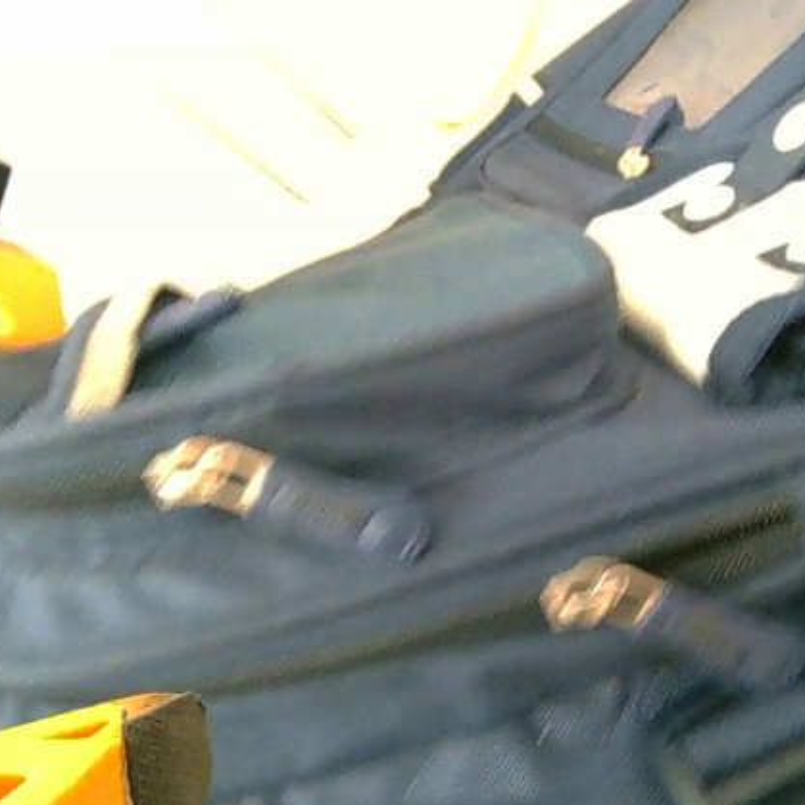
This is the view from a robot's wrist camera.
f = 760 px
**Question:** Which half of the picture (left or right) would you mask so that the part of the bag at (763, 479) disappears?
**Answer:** right

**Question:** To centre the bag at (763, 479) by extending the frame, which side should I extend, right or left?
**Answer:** right

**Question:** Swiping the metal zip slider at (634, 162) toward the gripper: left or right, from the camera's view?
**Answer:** left

